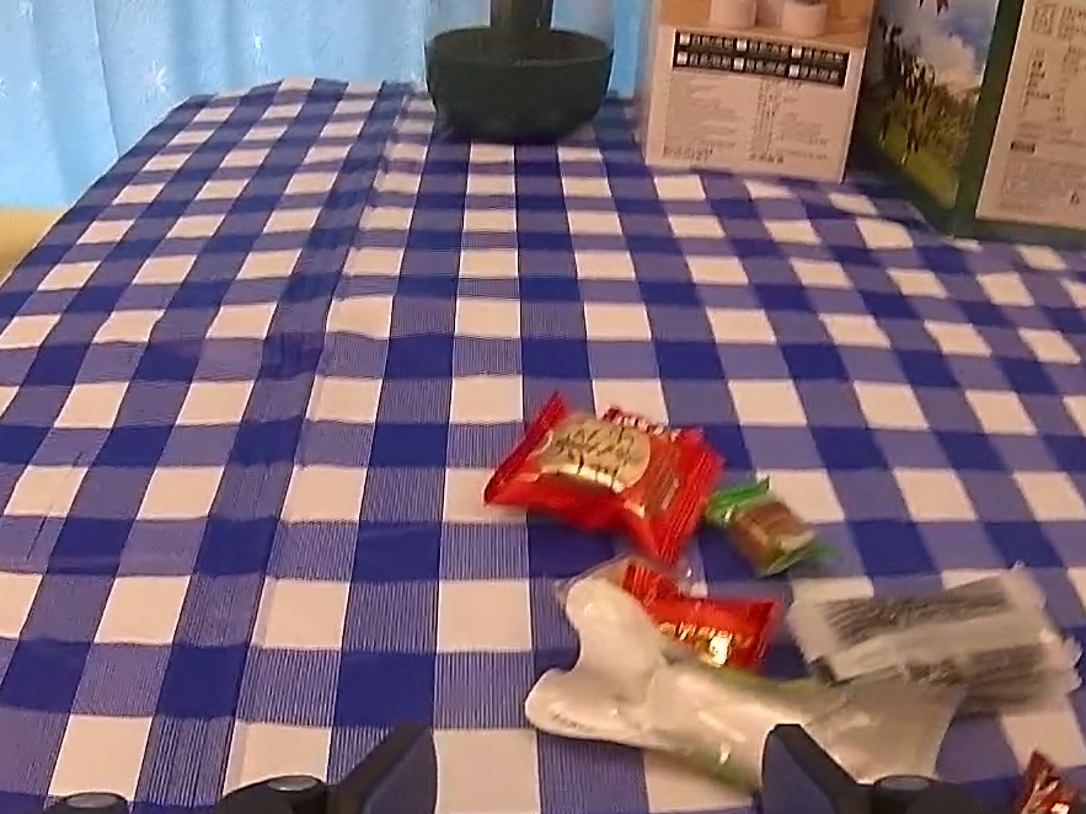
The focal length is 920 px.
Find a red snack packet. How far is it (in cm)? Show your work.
Position in the image: (616, 470)
Opposite edges: (518, 443), (704, 505)
Apparent size = √((704 − 518)² + (505 − 443)²) = 196 px
Physical size ≈ 6.5 cm
Distance = focal length × physical size ÷ apparent size = 920 × 6.5 ÷ 196 = 30.5 cm
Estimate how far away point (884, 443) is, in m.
0.354
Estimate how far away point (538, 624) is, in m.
0.274
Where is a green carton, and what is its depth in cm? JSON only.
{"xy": [1012, 37], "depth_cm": 42.6}
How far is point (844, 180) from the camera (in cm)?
56.3
